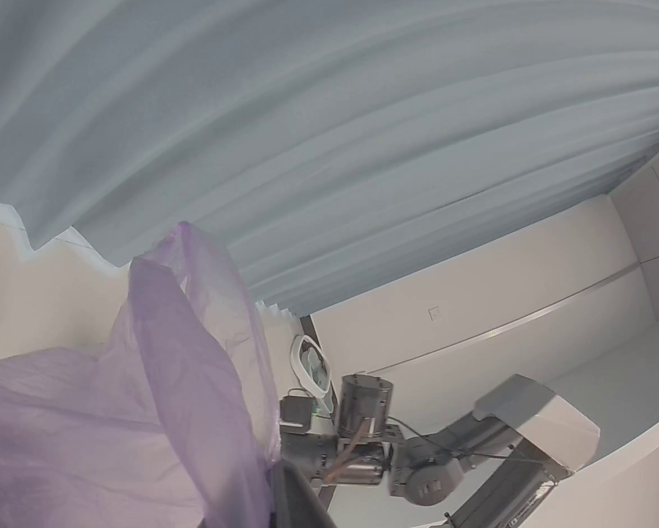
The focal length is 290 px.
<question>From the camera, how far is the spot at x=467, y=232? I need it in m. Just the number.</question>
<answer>1.688</answer>
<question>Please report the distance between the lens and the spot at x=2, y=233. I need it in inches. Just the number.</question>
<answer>13.5</answer>
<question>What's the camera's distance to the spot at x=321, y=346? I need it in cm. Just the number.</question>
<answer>211.7</answer>
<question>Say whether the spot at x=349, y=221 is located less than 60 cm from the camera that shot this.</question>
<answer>No</answer>
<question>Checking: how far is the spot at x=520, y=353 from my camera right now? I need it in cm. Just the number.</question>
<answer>192.8</answer>
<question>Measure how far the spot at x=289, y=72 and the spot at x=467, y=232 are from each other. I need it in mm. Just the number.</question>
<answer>1571</answer>
